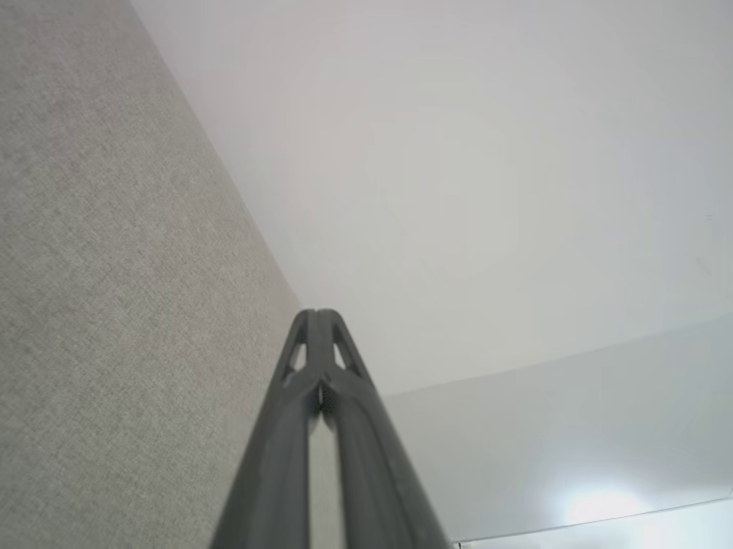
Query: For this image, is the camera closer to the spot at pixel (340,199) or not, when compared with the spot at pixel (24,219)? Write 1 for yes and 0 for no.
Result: 0
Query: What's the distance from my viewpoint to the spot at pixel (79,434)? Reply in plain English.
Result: I'd estimate 14.6 centimeters.
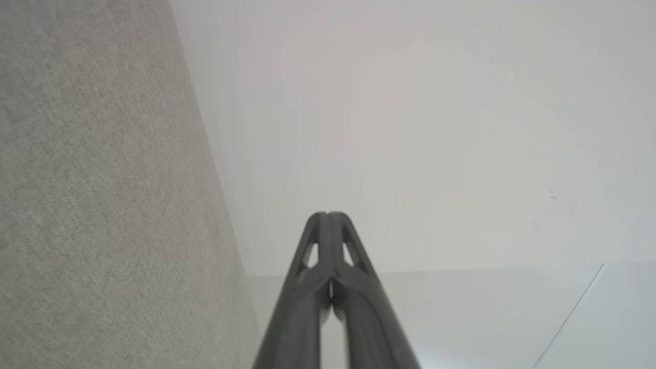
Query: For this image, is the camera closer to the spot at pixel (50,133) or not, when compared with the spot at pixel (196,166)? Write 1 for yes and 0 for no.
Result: 1
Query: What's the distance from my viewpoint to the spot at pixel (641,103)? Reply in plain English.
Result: I'd estimate 50.3 centimeters.
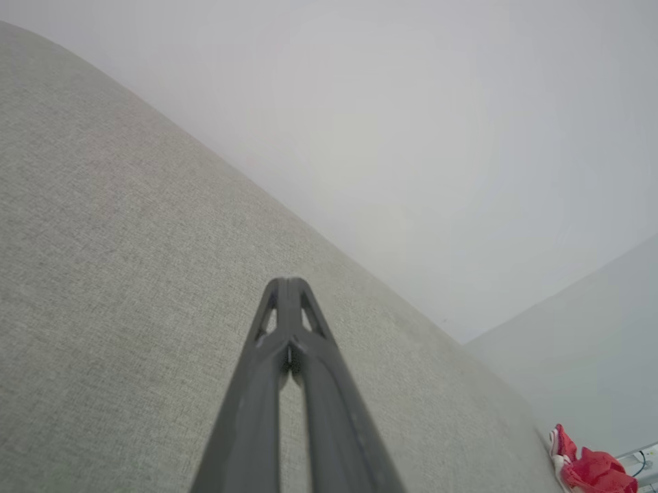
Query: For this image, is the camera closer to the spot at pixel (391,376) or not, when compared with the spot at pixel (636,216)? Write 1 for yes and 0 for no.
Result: 1
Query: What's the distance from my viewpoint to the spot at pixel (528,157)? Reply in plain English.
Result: I'd estimate 60.8 centimeters.
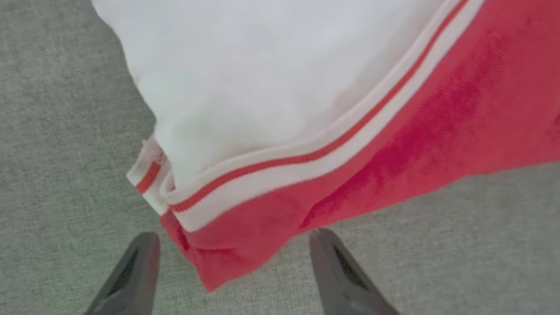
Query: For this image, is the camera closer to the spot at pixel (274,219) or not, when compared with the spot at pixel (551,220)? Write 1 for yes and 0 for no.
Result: 1
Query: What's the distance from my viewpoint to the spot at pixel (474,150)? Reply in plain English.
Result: I'd estimate 15.1 centimeters.
